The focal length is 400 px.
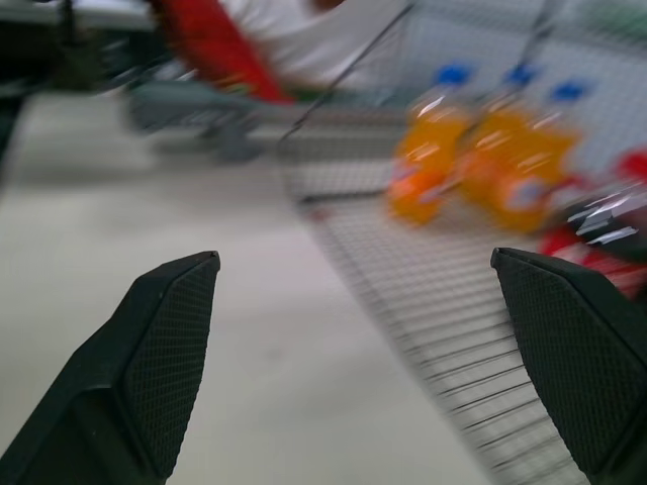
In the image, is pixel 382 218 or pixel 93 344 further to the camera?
pixel 382 218

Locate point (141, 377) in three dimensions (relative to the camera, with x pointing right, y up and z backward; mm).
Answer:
(-28, -21, -62)

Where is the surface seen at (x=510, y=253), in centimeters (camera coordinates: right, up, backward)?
(4.6, -0.3, -9.6)

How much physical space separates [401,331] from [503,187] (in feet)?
0.770

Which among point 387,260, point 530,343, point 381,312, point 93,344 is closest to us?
point 93,344

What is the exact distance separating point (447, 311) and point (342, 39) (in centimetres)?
78.9

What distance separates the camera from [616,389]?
6.2 cm

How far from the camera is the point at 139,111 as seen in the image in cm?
40.9

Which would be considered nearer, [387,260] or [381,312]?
[381,312]

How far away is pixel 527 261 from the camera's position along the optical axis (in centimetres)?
8.8

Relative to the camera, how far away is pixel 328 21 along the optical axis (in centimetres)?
87.5

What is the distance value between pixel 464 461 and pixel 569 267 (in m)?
0.190

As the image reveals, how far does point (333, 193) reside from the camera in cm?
46.7

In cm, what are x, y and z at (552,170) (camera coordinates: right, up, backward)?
(24.1, 7.5, -41.3)

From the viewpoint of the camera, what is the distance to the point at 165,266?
8.2cm

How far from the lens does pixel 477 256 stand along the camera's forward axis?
408mm

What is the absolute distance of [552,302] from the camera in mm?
78

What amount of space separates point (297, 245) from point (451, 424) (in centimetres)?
19.8

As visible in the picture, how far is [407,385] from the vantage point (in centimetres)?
26.2

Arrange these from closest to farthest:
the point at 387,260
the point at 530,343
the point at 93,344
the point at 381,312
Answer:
the point at 93,344
the point at 530,343
the point at 381,312
the point at 387,260

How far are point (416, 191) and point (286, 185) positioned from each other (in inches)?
5.88

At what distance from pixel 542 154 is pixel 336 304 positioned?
274 mm

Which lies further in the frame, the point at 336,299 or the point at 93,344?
the point at 336,299
